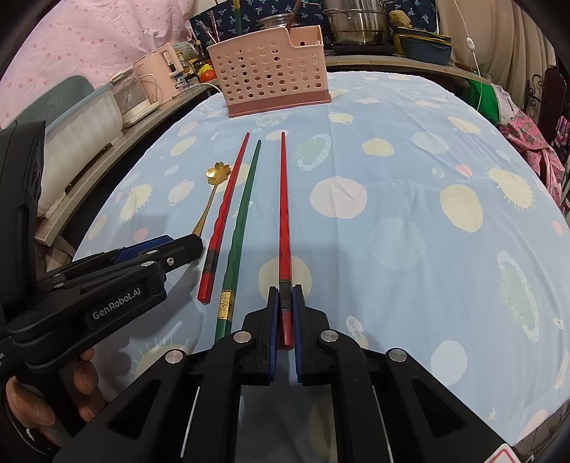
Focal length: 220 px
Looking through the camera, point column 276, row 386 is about 94 millimeters away.
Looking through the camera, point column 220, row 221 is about 177 millimeters away.
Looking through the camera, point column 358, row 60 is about 539 millimeters away.
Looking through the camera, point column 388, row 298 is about 111 millimeters away.
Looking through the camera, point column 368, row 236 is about 140 millimeters away.
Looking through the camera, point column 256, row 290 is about 133 millimeters away.
